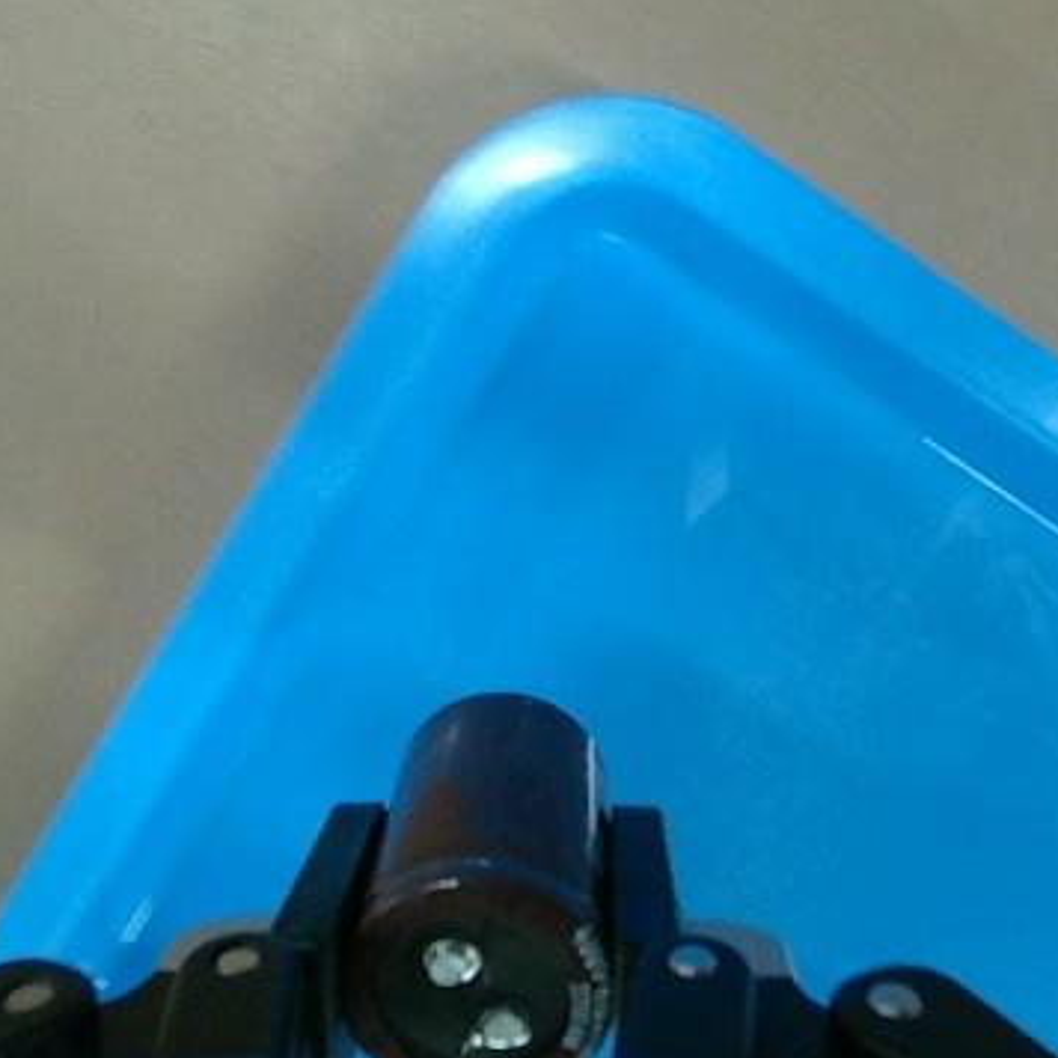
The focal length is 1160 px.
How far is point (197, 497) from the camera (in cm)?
23.9
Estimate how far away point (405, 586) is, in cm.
24.1
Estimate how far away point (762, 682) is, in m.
0.246
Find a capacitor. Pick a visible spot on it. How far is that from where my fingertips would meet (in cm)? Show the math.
Where the fingertips would meet: pixel (492, 914), depth ≈ 16.4 cm
Capacitor: pixel (482, 934), depth ≈ 12.1 cm
Ahead = object depth - fingertip depth = 12.1 - 16.4 = -4.3 cm
Right of the fingertips ≈ 0.2 cm
Down from the fingertips ≈ -1.4 cm
Distance = √(ahead² + right² + down²) = √((-4.3)² + 0.2² + (-1.4)²) = 4.5 cm
